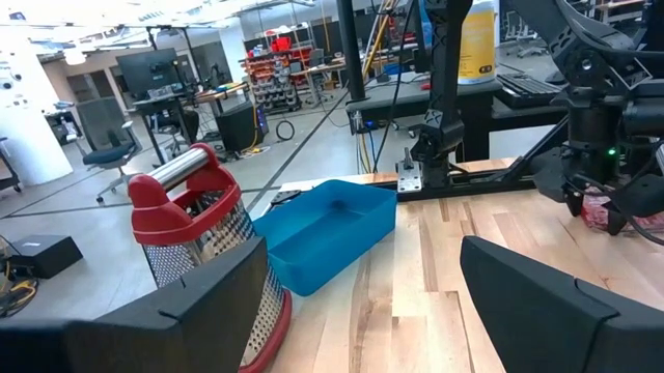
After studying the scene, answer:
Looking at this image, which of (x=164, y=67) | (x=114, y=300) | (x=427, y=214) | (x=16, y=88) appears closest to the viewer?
(x=427, y=214)

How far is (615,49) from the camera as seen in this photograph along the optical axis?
38.8 centimetres

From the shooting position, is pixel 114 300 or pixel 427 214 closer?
pixel 427 214

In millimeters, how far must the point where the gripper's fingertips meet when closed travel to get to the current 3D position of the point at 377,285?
408

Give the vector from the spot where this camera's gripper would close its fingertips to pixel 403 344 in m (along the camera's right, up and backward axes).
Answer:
(0.070, -0.162, -0.282)

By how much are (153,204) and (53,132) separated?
564.7cm

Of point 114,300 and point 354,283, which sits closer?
point 354,283

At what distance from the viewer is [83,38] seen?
455.9 cm

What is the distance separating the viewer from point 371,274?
20.46 inches

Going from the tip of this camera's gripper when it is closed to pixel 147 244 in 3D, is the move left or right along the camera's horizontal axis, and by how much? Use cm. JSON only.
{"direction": "left", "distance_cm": 19.4}

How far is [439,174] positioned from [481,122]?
397 mm

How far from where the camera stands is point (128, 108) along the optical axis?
12.476ft

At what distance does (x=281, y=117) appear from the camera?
5.700 m

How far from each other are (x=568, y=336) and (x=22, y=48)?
6.102m

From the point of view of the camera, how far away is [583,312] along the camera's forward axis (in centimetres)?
6.0

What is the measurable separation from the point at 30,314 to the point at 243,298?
10.231ft

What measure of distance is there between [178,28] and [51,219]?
9.812 feet

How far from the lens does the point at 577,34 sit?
16.00 inches

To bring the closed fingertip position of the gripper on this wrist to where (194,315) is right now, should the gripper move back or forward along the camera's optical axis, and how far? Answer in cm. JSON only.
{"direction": "back", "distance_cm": 4.7}

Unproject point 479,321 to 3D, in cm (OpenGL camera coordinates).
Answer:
(17.3, -15.8, -39.9)

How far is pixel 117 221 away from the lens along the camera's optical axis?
3496 mm

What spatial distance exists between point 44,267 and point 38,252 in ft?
0.435

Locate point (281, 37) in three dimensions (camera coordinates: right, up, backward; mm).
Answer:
(-805, 2298, -5060)

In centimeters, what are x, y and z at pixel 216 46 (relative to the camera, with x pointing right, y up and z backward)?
(-176.3, 213.7, -496.8)

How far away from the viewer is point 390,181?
0.785m

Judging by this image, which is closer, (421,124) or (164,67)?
(421,124)

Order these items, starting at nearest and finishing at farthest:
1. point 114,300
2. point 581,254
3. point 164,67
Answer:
point 581,254 < point 114,300 < point 164,67
